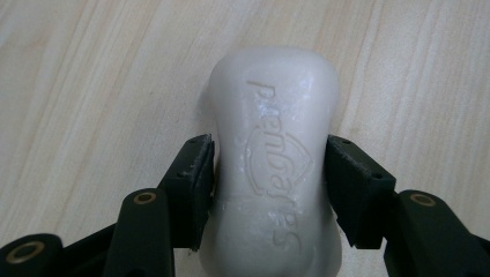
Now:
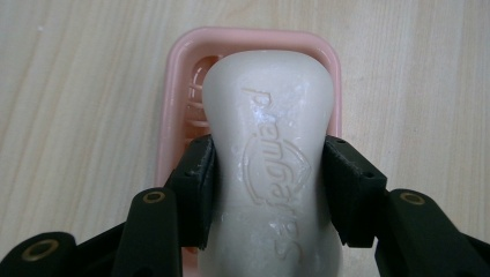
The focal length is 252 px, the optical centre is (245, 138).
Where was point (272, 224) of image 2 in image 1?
moved
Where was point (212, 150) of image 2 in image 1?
on the gripper
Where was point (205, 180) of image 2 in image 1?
on the gripper
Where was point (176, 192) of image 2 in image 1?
on the gripper
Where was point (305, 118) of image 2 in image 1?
moved
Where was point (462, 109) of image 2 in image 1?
out of view
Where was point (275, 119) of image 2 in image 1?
moved
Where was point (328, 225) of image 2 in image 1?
on the gripper
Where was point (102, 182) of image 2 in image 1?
out of view
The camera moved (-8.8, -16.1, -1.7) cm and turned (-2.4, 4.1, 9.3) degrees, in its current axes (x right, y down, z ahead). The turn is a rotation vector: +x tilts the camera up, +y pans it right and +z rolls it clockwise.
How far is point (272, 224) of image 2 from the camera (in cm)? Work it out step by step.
In image 1: it moved, so can't triangulate
Estimated depth ≈ 7.1 cm
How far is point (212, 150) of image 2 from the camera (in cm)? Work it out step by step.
In image 1: it moves with the camera, so can't triangulate
Estimated depth ≈ 8.6 cm
